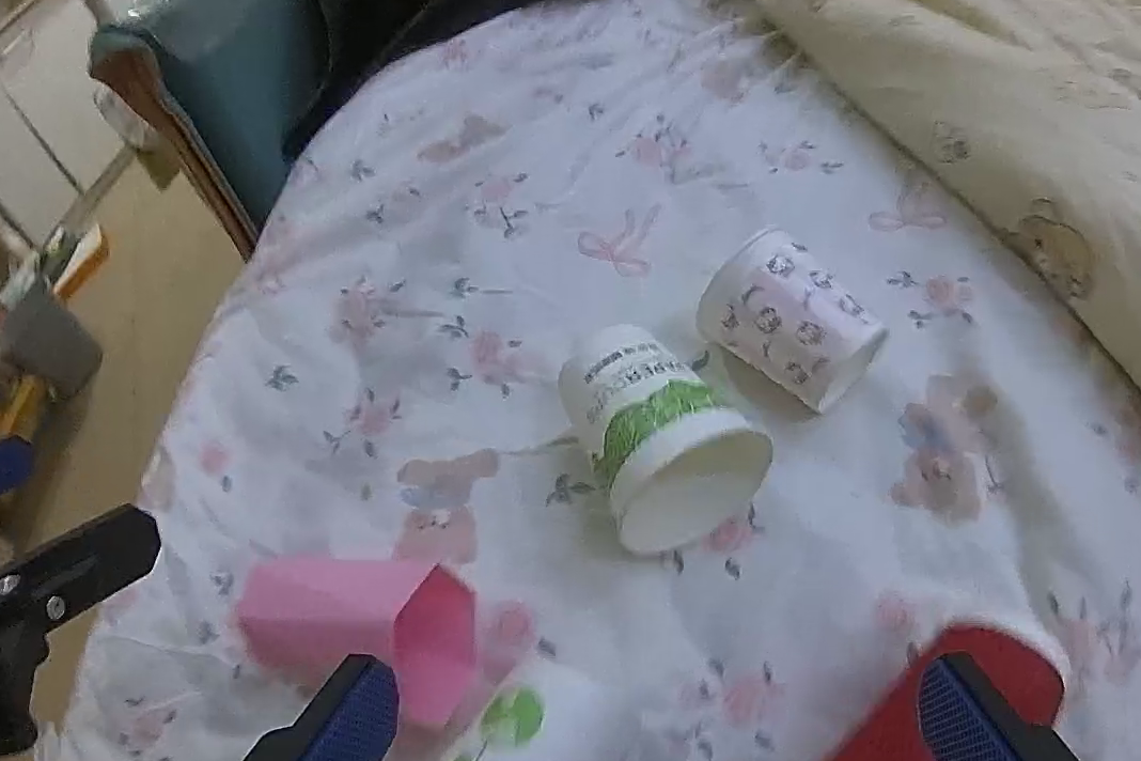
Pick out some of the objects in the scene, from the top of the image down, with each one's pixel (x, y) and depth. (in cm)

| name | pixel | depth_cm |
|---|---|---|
| white paper cup | [772, 305] | 27.9 |
| white paper cup | [674, 462] | 24.1 |
| pink paper cup | [301, 615] | 22.9 |

